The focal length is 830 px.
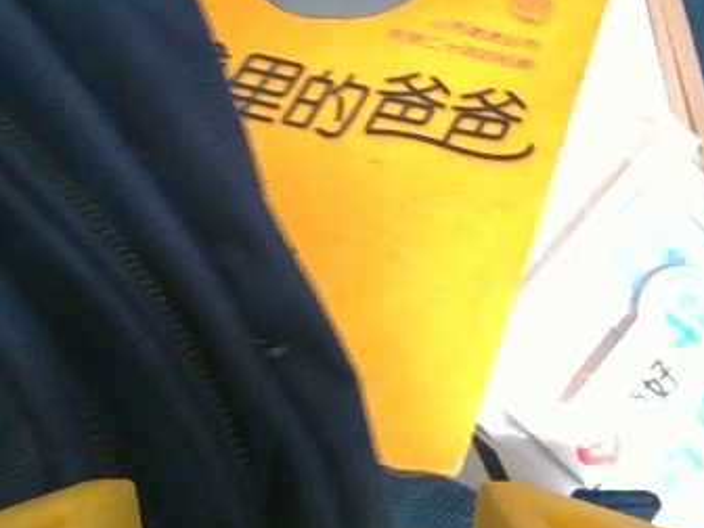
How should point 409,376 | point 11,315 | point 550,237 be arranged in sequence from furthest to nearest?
point 550,237 → point 409,376 → point 11,315

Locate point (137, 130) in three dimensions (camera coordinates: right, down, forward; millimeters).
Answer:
(-34, -21, 128)

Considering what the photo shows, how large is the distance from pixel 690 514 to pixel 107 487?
14.4 cm

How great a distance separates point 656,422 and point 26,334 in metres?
0.138

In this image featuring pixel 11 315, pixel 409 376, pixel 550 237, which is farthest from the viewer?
pixel 550 237

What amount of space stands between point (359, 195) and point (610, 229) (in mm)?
65

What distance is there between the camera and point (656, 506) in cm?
17.1

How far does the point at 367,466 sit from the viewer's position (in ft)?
0.405

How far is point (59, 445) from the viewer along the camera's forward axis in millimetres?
113

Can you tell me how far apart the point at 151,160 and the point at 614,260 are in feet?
0.372

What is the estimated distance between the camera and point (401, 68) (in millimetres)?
175

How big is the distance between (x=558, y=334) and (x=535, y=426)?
0.069 ft

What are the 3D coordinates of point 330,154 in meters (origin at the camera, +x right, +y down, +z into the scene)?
(-0.005, -0.023, 0.169)

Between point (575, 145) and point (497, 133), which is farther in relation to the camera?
point (575, 145)

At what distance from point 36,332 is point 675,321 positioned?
14.1 cm

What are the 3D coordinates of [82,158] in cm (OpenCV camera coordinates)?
(-4.1, -1.6, 12.3)

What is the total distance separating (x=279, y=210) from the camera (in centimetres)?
16.4

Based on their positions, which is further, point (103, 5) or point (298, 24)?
point (298, 24)

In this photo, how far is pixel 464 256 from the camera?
16.6 cm

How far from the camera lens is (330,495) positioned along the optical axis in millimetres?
121

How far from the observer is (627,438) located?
18.7 cm

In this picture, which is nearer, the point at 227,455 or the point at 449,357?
the point at 227,455

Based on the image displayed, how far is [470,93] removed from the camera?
0.176 m
